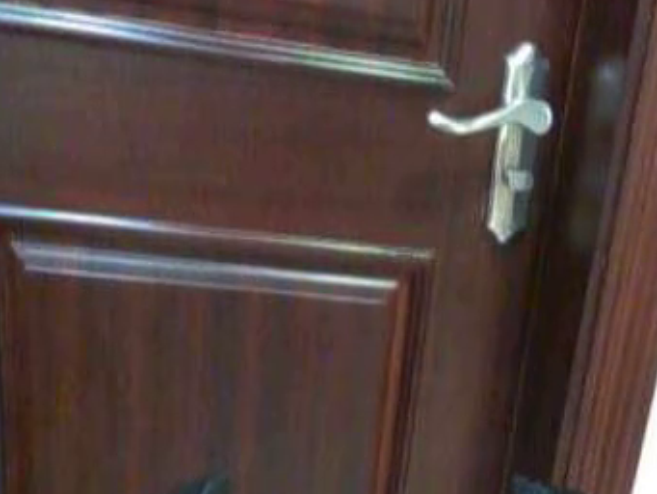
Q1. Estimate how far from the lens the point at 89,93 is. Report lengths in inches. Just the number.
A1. 22.7

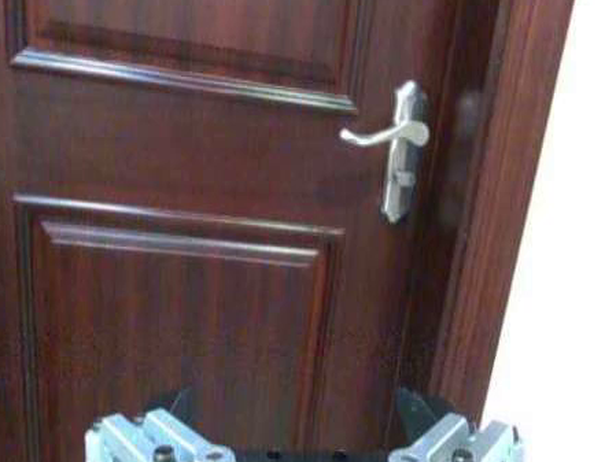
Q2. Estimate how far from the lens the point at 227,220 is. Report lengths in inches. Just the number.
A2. 24.0

